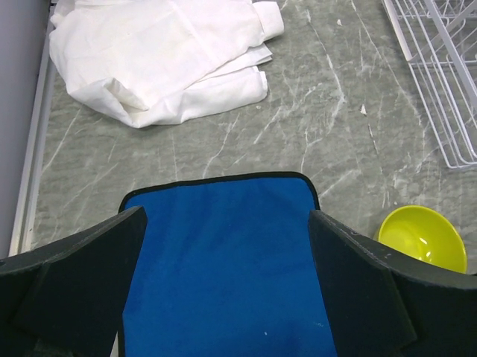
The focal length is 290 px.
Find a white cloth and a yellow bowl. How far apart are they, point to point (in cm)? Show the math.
White cloth: pixel (147, 62), depth ≈ 46.2 cm
Yellow bowl: pixel (416, 230), depth ≈ 40.6 cm
Offset in the image plane ≈ 47.1 cm
Depth offset = 46.2 − 40.6 = 5.6 cm
Total distance = √(offset in the image plane² + depth offset²) = √(47.1² + 5.6²) = 47.4 cm
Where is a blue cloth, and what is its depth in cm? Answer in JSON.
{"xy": [226, 285], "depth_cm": 37.4}
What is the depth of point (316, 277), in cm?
38.5
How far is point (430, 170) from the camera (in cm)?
45.6
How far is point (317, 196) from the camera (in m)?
0.426
